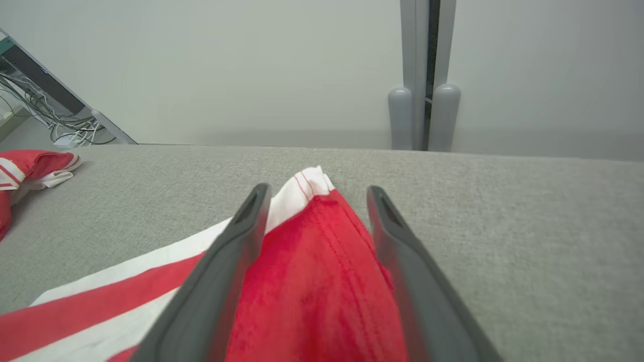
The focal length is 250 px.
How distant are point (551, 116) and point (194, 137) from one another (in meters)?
0.755

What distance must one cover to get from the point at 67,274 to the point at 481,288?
28.5cm

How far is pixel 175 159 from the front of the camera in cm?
26.2

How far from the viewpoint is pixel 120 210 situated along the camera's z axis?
0.221m

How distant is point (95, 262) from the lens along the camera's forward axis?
0.603ft

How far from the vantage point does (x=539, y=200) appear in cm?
13.6

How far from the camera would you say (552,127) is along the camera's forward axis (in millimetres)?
364

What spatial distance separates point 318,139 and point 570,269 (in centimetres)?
45.4

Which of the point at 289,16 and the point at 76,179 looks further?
the point at 289,16

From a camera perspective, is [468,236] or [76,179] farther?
[76,179]

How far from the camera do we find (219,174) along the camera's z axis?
226 mm

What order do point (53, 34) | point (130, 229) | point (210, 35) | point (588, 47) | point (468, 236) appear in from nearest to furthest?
point (468, 236) → point (130, 229) → point (588, 47) → point (210, 35) → point (53, 34)

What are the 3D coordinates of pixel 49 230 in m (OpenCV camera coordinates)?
(-0.267, 0.051, 0.228)

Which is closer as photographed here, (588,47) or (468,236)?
(468,236)

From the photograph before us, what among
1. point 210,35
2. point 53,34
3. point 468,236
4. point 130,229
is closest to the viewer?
point 468,236

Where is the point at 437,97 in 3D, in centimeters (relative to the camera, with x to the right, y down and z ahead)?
(18.3, -12.6, 38.3)

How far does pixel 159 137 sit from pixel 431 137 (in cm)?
73.9

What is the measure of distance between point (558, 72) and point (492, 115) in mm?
94

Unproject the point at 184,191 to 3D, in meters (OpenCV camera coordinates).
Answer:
(-0.123, 0.012, 0.220)

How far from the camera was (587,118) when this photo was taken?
33.5 cm

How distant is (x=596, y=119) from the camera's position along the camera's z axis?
0.331 metres

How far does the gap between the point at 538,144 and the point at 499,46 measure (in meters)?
0.196

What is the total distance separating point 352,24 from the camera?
32.9 cm
